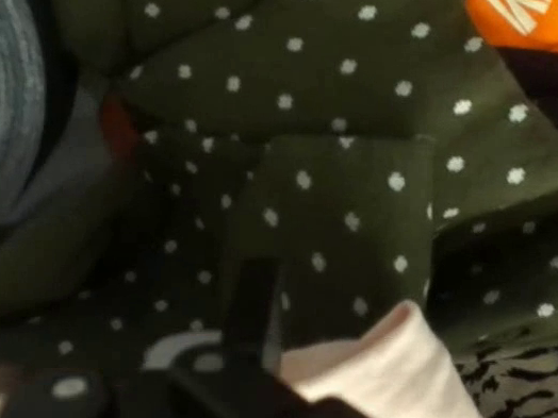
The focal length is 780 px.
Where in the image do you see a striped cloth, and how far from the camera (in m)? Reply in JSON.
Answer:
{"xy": [556, 400], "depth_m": 0.266}

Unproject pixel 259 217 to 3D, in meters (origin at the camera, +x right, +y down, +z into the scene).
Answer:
(-0.005, 0.002, 0.194)

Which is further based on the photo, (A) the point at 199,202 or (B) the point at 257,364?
(A) the point at 199,202

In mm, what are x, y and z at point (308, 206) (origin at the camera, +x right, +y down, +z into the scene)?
(7, -1, 185)

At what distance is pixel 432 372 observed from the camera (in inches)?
6.72

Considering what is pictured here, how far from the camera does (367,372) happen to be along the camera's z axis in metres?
0.165

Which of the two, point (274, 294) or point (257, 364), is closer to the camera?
point (257, 364)

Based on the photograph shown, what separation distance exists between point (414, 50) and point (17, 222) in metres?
0.118

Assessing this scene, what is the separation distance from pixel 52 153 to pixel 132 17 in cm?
5.7

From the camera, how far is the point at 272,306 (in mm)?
138

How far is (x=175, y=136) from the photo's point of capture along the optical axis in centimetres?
21.6

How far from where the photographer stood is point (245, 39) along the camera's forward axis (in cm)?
20.1

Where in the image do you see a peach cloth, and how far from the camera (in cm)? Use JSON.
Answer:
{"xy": [396, 374], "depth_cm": 16.7}

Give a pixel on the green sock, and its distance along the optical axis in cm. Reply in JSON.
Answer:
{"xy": [322, 67], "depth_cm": 19.4}

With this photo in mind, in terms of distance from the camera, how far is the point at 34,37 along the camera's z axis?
20.0 centimetres

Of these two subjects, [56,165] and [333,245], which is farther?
[56,165]

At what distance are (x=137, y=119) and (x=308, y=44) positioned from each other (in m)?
0.060

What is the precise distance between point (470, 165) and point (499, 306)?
46 mm

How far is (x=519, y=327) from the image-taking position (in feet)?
0.700

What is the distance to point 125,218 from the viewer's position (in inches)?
8.86
